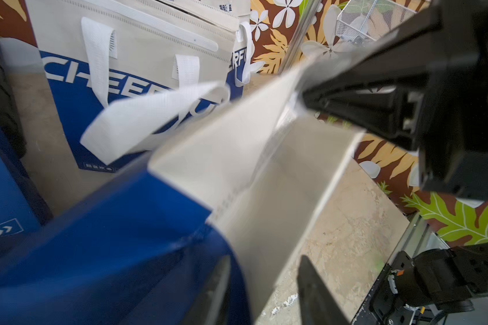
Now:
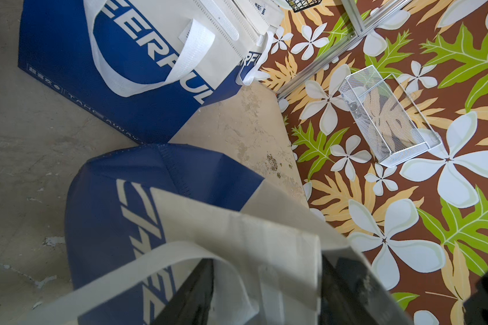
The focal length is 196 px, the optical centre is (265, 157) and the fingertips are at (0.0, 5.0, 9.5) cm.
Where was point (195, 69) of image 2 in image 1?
[197, 95]
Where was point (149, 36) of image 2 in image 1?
[150, 90]
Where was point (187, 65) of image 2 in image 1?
[189, 95]
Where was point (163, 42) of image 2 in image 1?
[162, 88]
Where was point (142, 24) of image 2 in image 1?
[142, 84]
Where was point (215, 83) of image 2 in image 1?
[217, 97]
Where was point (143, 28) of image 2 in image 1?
[143, 87]
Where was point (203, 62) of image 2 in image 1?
[200, 85]
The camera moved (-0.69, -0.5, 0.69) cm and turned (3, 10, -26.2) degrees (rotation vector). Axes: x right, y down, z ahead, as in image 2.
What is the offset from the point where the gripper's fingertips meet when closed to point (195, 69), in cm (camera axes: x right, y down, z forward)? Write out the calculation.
Same point in image 1: (197, 95)
Lens distortion: small
Corrected for the turn = (197, 95) rotated by (-3, -10, 26.2) degrees = (194, 70)
Shift in x = 194 − 195 = -1 px, too small to triangulate
Estimated depth ≈ 24.0 cm
Right of the camera ≈ -8.6 cm
Down from the camera ≈ -10.1 cm
From the fingertips = (right, down, depth) − fingertips = (-8.6, -10.1, 24.0) − (0.0, 5.0, 9.5) = (-8.6, -15.1, 14.5) cm
Is that point where the fingertips would close? no
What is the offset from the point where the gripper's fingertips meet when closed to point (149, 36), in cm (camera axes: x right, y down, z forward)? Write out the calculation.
Same point in image 1: (150, 90)
Lens distortion: small
Corrected for the turn = (150, 90) rotated by (-3, -10, 26.2) degrees = (148, 39)
Shift in y = 39 − 36 = 3 px, too small to triangulate
Estimated depth ≈ 22.6 cm
Right of the camera ≈ -13.5 cm
Down from the camera ≈ -13.2 cm
From the fingertips = (right, down, depth) − fingertips = (-13.5, -13.2, 22.6) − (0.0, 5.0, 9.5) = (-13.5, -18.2, 13.1) cm
Is that point where the fingertips would close? no
